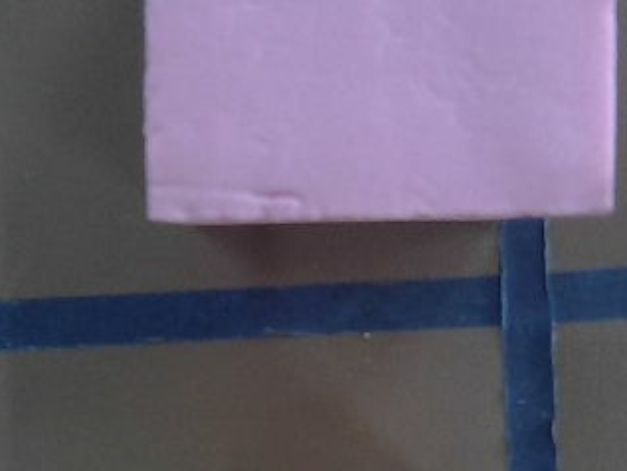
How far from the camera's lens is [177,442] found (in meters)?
0.172

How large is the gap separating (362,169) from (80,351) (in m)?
0.080

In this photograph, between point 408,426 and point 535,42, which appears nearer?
point 535,42

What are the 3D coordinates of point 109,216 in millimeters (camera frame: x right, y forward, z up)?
(-39, 173, 4)

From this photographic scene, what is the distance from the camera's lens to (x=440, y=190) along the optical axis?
11.8 centimetres

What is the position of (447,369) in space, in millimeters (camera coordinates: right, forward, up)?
(25, 175, -25)

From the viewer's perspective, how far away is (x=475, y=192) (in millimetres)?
118

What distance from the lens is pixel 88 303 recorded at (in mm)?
172

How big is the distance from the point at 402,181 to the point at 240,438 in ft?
0.249

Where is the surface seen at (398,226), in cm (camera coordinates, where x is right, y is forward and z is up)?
(1.6, 17.4, 0.2)

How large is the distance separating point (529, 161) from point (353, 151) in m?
0.022

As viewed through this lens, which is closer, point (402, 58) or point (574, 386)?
point (402, 58)

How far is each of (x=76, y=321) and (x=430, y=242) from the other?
0.069 m

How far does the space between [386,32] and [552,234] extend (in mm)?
73

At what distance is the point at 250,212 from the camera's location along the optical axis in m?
0.117

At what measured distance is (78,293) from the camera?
0.565ft

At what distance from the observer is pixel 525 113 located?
119mm

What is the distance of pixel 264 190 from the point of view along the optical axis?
117mm

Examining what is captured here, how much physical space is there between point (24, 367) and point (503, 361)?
91mm

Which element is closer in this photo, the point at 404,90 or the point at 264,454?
the point at 404,90

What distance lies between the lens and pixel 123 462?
17.2 centimetres
